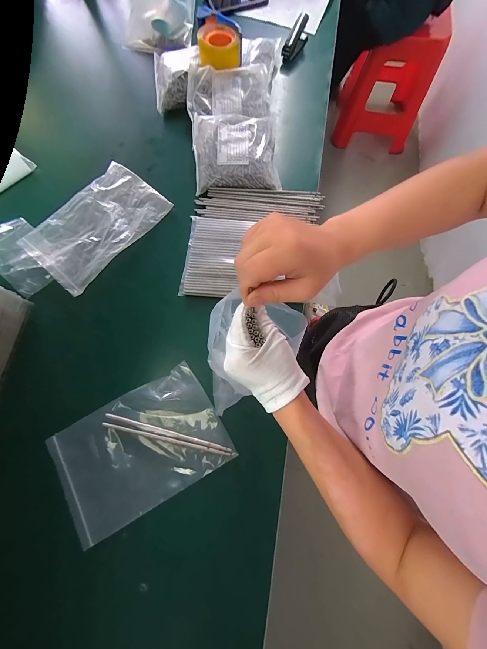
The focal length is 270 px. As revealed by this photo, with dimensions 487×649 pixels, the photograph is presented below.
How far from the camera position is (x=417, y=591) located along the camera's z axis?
0.700 ft

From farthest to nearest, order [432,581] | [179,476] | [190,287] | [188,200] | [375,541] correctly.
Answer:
1. [188,200]
2. [190,287]
3. [179,476]
4. [375,541]
5. [432,581]

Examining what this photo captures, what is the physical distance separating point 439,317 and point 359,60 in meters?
1.565

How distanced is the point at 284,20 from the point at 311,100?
0.281 metres

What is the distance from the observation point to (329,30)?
725mm

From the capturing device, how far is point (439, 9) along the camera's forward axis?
3.309 ft

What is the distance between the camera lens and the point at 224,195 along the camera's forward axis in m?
0.597

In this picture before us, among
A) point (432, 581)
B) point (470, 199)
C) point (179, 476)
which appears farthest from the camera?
point (179, 476)

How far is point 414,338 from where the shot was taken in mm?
241

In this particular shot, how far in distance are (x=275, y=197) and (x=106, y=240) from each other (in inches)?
14.96

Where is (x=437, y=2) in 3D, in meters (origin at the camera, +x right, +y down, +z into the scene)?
(0.711, -1.180, 0.979)

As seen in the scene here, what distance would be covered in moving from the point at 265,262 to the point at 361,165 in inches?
63.25

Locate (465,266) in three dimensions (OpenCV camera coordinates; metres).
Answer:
(0.909, -0.237, 1.098)

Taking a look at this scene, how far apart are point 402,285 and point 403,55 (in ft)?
3.030

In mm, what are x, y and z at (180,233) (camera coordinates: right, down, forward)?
(-143, -205, 603)

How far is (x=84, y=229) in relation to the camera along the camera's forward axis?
1.935 feet

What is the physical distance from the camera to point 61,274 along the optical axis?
1.800ft

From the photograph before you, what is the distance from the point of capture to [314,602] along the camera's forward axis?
115.6 cm

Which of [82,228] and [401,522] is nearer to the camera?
[401,522]

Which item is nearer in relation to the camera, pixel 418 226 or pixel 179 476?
pixel 418 226

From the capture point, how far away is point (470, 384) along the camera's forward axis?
0.566 ft

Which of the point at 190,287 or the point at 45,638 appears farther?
the point at 45,638

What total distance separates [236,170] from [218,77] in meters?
0.223
